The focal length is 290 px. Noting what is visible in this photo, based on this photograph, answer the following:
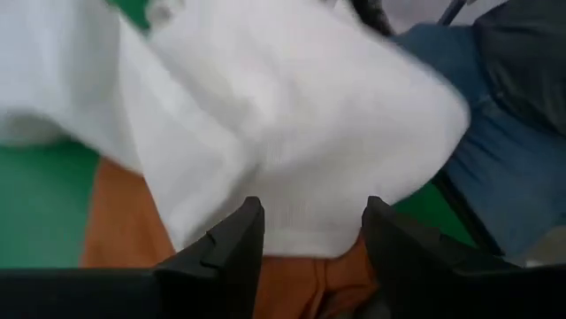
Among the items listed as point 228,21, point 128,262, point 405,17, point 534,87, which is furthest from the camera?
point 405,17

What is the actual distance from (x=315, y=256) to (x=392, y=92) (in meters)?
0.093

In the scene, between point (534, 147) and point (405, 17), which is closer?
point (534, 147)

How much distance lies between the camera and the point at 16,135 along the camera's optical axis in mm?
146

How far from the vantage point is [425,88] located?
0.135 meters

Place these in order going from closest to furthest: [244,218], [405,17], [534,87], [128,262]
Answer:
[244,218]
[128,262]
[534,87]
[405,17]

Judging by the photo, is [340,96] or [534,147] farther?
[534,147]

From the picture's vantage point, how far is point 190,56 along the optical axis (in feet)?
0.526

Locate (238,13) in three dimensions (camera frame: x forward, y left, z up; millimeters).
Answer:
(166, 28, 87)

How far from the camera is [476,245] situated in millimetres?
210

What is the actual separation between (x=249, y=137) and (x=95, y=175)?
97mm

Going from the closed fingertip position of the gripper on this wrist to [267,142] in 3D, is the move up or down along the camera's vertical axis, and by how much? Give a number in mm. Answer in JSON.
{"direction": "up", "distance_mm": 29}

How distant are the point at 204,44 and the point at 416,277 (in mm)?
156

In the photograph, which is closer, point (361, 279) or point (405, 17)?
point (361, 279)

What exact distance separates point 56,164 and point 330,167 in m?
0.151

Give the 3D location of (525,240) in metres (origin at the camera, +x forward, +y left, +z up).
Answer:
(0.495, -0.419, -0.136)

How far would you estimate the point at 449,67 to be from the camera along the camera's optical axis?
60.9 cm

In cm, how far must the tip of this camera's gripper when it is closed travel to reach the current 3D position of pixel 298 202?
3.5

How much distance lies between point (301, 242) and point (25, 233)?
0.450 feet

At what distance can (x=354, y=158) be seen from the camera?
0.456ft

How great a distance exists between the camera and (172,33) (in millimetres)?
167

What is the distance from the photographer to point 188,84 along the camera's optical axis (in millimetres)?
144

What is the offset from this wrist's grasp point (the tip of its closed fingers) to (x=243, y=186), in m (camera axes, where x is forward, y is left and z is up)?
(0.019, 0.029, 0.008)

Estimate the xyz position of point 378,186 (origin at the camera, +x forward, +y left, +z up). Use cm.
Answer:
(13.9, -4.5, -1.2)

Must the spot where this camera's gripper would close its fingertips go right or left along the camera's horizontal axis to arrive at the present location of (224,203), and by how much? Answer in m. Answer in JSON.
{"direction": "left", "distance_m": 0.036}

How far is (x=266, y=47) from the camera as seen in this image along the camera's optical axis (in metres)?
0.157

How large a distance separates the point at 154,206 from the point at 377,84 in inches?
4.78
